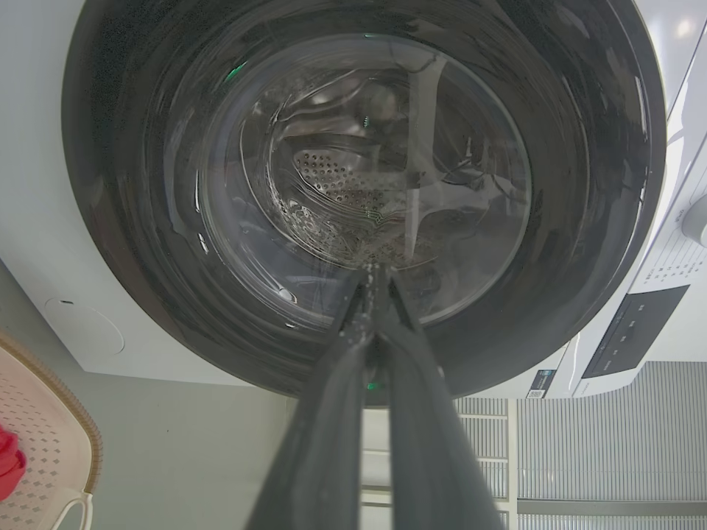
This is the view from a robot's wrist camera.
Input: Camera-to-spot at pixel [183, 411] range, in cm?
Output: 89.3 cm.
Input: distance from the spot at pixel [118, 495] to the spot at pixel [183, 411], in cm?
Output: 22.0 cm.
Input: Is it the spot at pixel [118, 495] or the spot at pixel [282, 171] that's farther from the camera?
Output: The spot at pixel [118, 495].
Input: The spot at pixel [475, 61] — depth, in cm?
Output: 26.0 cm.
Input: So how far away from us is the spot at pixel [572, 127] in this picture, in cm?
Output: 26.4 cm.
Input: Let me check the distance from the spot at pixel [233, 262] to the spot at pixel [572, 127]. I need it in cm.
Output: 34.5 cm.
